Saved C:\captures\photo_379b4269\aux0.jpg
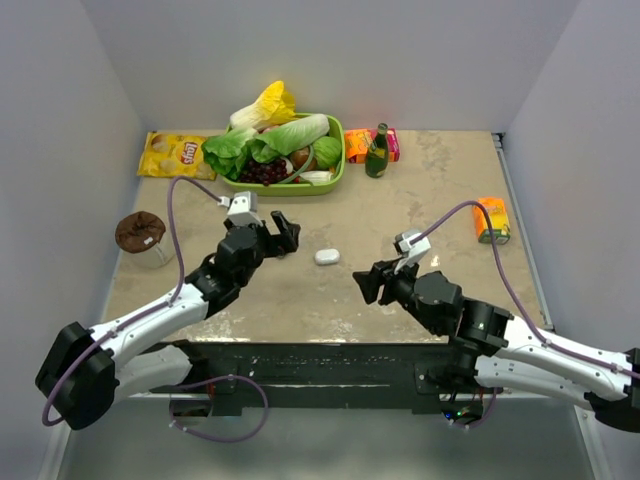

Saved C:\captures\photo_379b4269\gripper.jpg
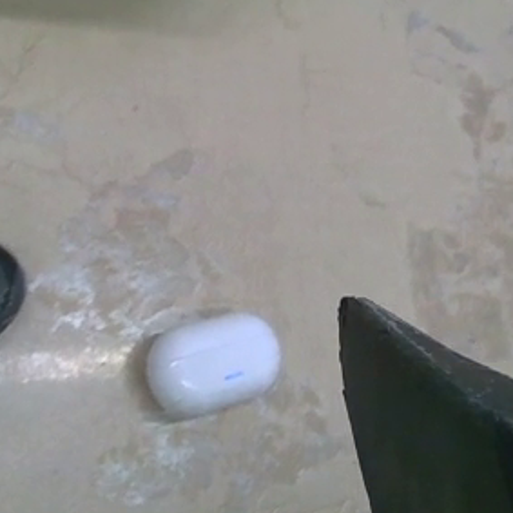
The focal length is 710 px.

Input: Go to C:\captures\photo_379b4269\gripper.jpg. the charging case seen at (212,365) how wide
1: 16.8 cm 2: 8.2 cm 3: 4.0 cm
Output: 3
